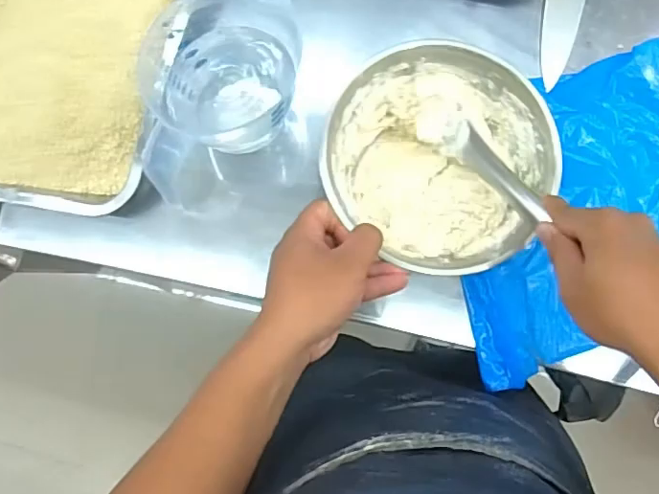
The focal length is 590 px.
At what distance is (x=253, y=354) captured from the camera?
1.228 feet

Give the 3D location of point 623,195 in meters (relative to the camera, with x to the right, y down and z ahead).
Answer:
(0.285, -0.062, 0.528)

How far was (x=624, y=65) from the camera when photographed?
53.3 cm

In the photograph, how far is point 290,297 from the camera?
39.7cm

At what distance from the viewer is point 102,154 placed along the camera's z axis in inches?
19.89

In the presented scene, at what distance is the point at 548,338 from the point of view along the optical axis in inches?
20.30

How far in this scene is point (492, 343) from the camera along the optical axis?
53.0 centimetres

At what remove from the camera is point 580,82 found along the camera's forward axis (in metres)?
0.54

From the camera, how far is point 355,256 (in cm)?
42.4

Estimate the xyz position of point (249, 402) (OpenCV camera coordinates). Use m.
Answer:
(-0.053, 0.099, 0.369)

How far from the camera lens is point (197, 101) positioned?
1.718ft
